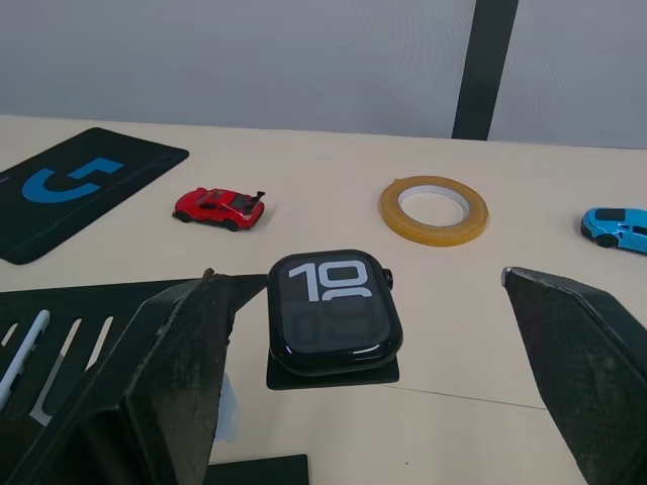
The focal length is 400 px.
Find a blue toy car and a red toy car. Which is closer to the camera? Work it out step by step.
Blue toy car: at (617, 228), depth ≈ 37.7 cm
Red toy car: at (218, 208), depth ≈ 42.7 cm
Comparison: 37.7 < 42.7
Answer: blue toy car
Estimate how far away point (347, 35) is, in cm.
63.1
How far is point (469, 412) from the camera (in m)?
0.268
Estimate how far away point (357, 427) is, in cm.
26.4
